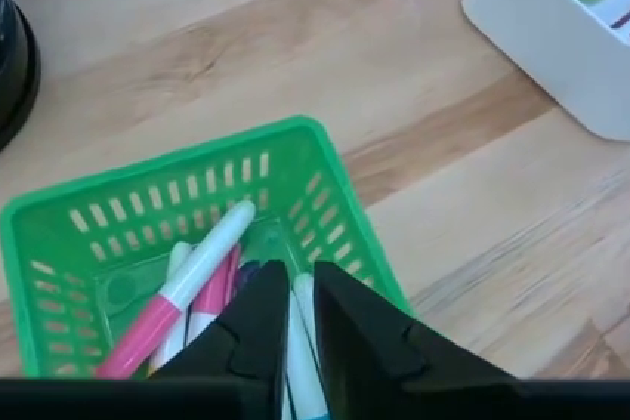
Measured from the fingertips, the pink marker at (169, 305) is 8 centimetres away.
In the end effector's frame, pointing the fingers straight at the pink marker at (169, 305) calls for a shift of 4 centimetres left and 4 centimetres down.
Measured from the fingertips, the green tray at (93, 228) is 10 centimetres away.
